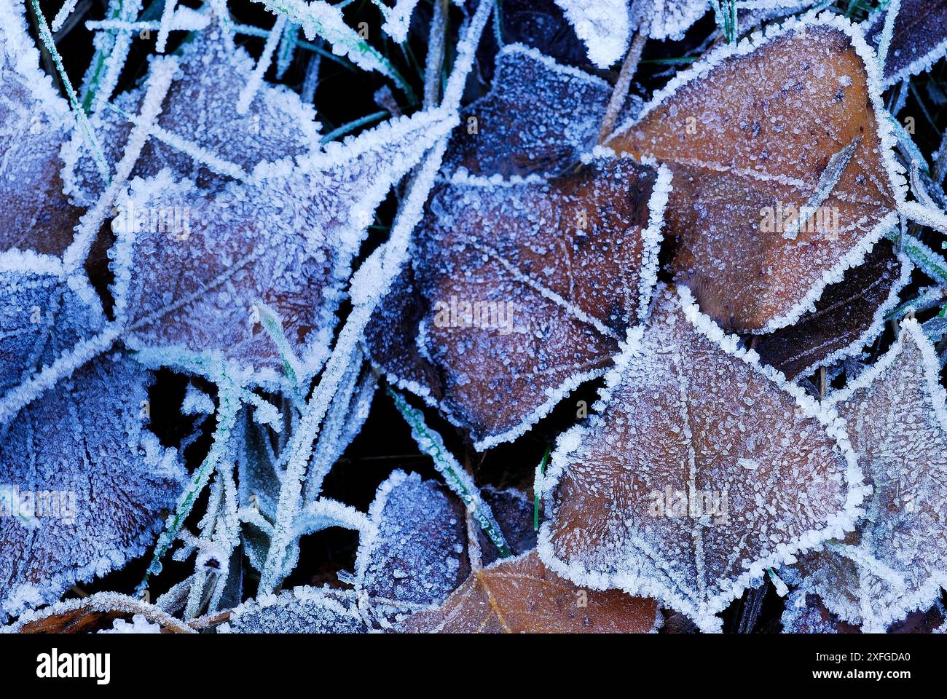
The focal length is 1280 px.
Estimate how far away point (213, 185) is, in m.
0.214
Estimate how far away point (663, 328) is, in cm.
20.4
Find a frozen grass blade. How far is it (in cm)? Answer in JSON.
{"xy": [451, 472], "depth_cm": 22.1}
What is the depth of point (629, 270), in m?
0.209
